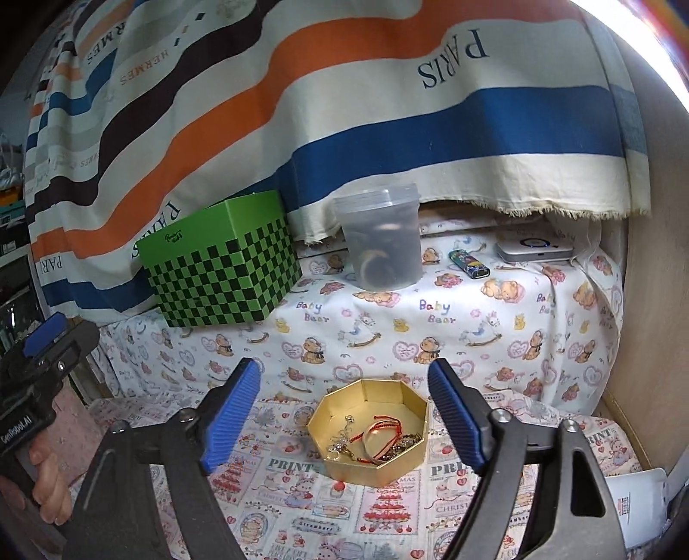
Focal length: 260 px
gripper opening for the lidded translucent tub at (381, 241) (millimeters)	78
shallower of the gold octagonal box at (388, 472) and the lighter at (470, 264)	gold octagonal box
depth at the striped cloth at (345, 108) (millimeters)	232
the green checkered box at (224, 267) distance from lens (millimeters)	254
